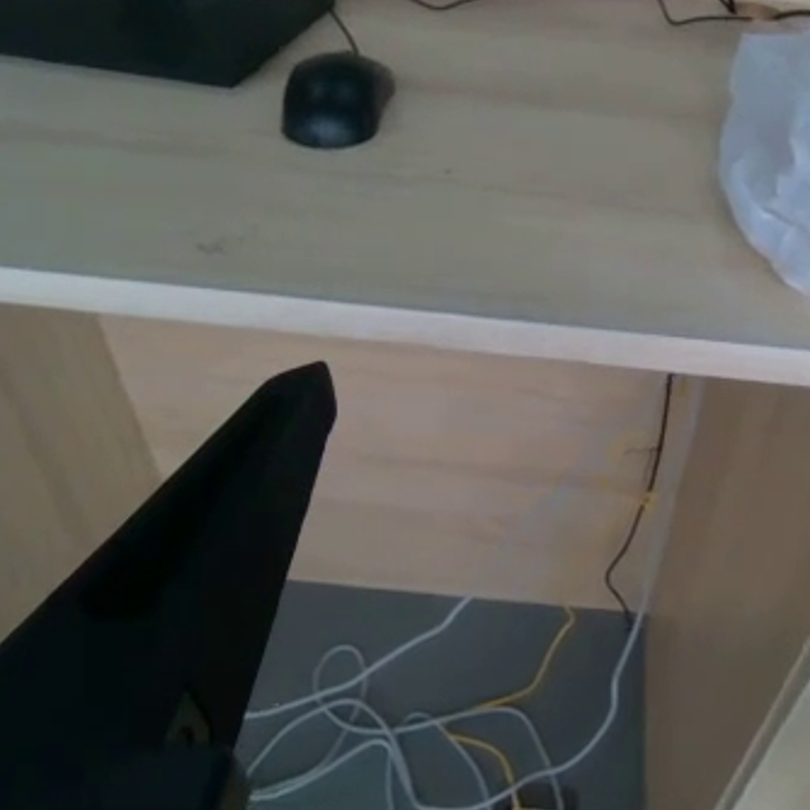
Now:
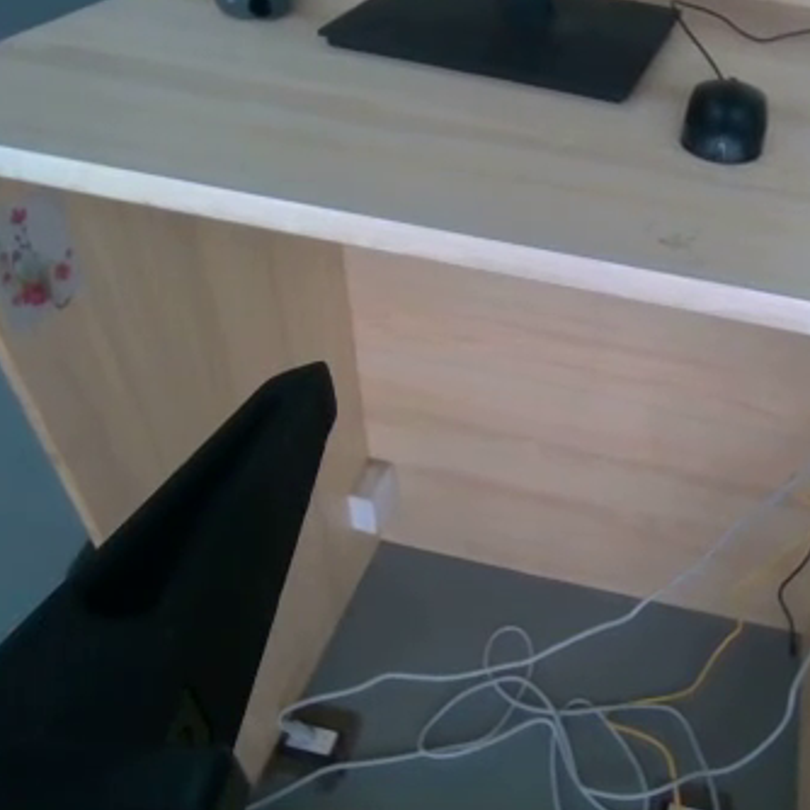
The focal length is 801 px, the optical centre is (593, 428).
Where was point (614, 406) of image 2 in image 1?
[402, 407]
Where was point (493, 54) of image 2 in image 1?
[88, 42]
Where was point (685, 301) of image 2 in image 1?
[218, 315]
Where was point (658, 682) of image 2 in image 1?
[497, 683]
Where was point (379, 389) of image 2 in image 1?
[151, 413]
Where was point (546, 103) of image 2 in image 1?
[140, 94]
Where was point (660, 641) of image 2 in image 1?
[499, 640]
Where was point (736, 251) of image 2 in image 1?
[291, 250]
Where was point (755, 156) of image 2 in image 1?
[367, 137]
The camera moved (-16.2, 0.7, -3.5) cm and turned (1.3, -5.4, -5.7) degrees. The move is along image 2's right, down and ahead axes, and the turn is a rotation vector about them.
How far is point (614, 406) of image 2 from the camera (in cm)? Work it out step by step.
In image 1: (402, 407)
Lens distortion: small
With the camera's turn undone = (402, 407) rotated by (-1.3, 5.4, 5.7) degrees = (482, 411)
Disparity in x = 482 − 614 = -132 px
Pixels from centre = 482 − 593 = -111 px
Depth = (focal length × move right − pixels from centre × move ahead) ÷ disparity = (801 × (-16.2) − (-111) × (-3.5)) ÷ (-132) = (-12976.2 − 388.5) ÷ (-132) = -13364.7 ÷ (-132) = 101.2 cm
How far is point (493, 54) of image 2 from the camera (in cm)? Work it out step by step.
In image 1: (88, 42)
Lens distortion: too large to triangulate
Estimated depth ≈ 52.8 cm
